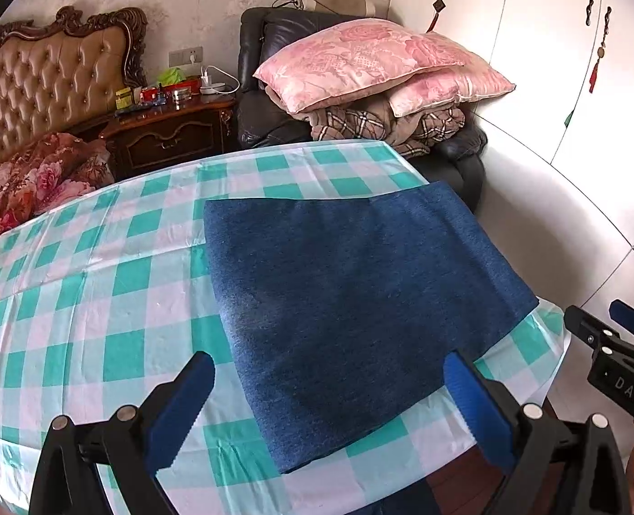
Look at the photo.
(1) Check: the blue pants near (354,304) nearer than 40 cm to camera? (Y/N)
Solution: Y
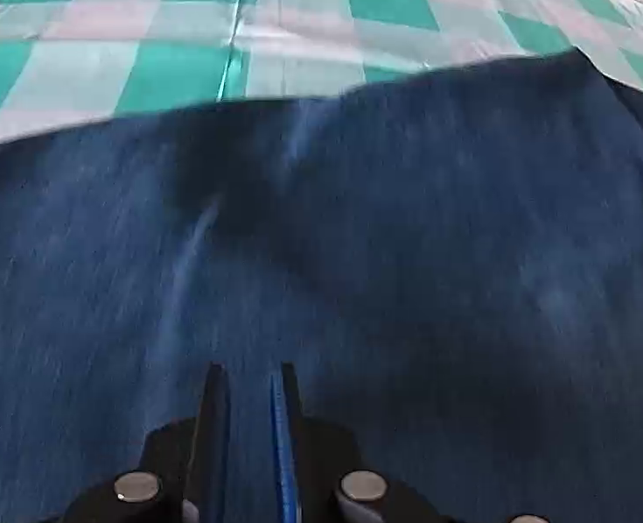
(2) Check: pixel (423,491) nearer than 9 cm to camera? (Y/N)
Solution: N
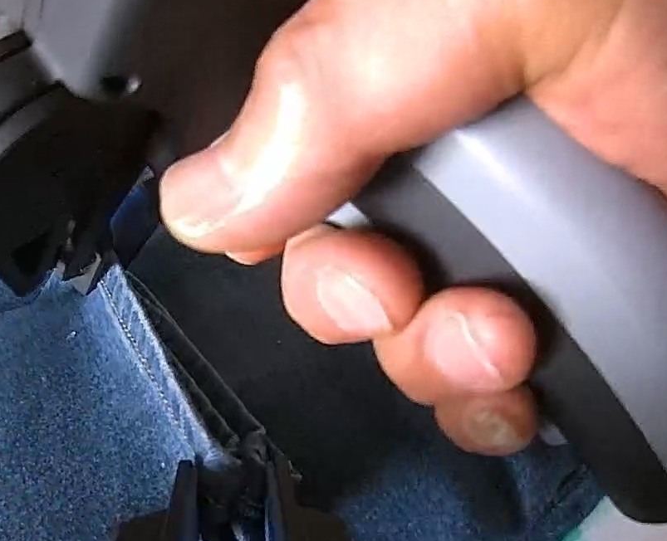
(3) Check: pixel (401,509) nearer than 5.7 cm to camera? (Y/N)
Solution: N
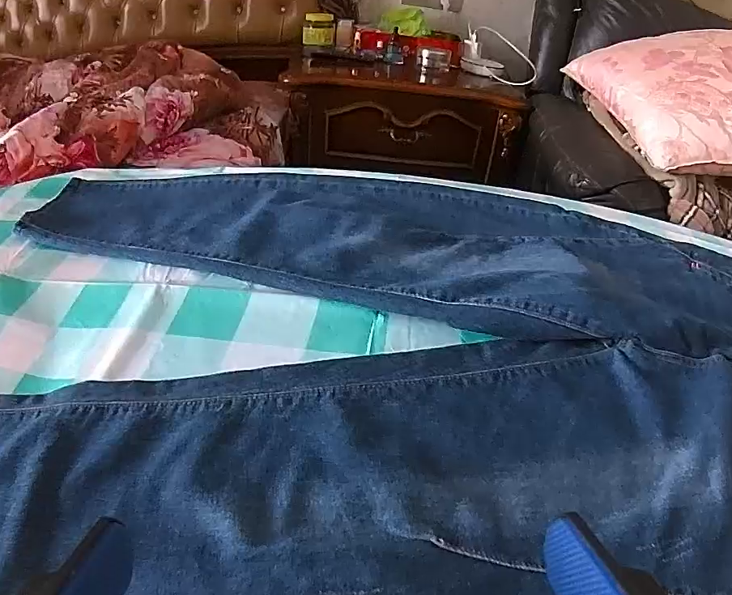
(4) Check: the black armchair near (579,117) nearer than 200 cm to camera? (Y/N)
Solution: Y
